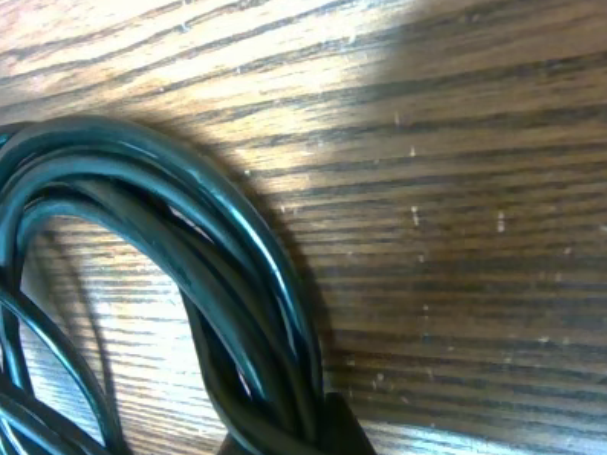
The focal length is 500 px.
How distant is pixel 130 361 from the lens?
13.3cm

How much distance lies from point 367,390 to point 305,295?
0.074 feet

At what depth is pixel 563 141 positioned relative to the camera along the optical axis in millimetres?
64

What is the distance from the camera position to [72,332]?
0.465 ft

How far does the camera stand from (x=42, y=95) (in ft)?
0.369

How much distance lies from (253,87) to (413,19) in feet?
0.096

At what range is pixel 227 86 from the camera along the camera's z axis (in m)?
0.087

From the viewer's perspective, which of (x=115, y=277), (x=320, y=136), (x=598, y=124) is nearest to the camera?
(x=598, y=124)

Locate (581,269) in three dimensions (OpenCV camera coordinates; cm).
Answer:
(3.9, 0.6, 6.8)

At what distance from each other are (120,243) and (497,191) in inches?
3.35

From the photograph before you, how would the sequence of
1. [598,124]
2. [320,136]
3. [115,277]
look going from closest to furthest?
1. [598,124]
2. [320,136]
3. [115,277]

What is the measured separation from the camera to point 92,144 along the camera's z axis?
0.311 feet

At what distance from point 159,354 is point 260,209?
5.6 centimetres

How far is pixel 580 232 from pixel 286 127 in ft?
0.156

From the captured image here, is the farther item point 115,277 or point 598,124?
point 115,277

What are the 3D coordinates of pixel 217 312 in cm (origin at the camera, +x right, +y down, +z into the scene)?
(-1.5, 1.5, 8.5)

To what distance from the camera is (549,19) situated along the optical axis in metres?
0.060

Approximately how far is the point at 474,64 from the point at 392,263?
3.3 centimetres

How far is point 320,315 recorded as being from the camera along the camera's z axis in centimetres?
9.4

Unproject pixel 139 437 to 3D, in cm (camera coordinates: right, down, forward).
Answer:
(-4.8, 6.1, 14.4)

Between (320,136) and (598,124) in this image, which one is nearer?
(598,124)

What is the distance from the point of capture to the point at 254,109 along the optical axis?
0.086 metres

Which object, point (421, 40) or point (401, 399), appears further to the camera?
point (401, 399)
